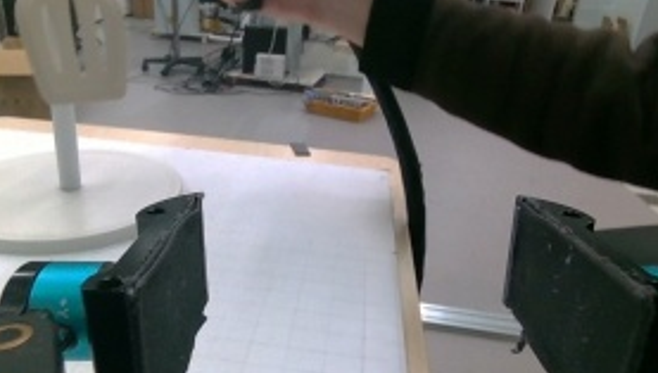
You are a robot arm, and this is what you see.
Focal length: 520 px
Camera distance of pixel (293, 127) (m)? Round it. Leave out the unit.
2.9
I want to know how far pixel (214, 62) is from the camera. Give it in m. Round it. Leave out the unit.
3.6
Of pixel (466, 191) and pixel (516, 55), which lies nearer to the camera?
pixel (516, 55)
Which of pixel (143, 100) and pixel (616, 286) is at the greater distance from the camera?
pixel (143, 100)
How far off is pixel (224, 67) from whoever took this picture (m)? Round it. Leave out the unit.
3.6
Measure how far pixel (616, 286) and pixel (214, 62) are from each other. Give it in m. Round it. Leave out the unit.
3.7
